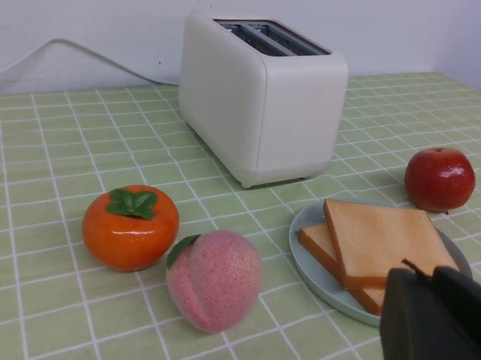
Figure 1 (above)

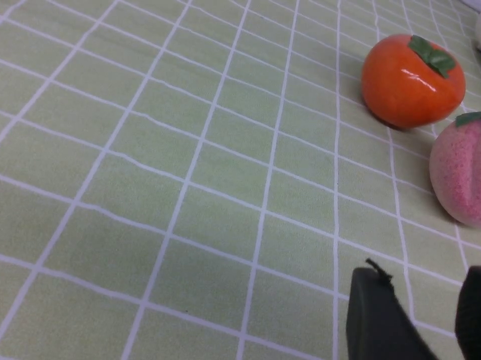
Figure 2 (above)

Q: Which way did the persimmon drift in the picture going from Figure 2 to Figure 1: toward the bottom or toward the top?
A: toward the bottom
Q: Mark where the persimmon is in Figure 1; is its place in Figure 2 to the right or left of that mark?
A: right
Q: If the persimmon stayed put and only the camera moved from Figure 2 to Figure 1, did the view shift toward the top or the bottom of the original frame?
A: the top
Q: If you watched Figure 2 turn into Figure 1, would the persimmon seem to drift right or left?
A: left
